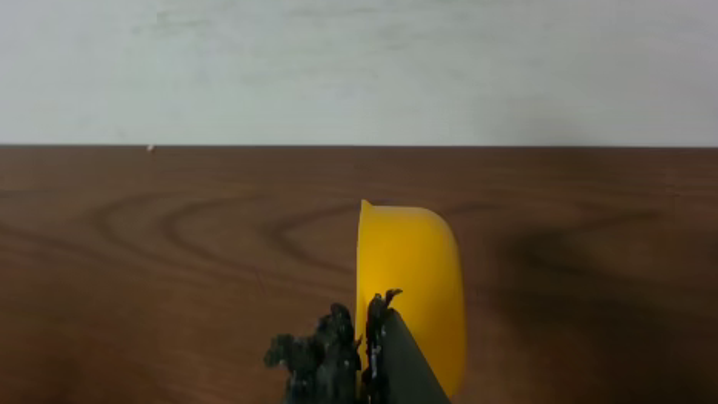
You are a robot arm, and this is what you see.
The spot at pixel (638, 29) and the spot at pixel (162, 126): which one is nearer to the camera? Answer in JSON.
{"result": "spot at pixel (638, 29)"}
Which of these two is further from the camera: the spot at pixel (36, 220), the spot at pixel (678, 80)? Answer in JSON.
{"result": "spot at pixel (36, 220)"}
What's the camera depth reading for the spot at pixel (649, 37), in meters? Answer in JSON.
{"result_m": 0.331}
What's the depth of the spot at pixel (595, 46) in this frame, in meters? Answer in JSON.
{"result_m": 0.344}
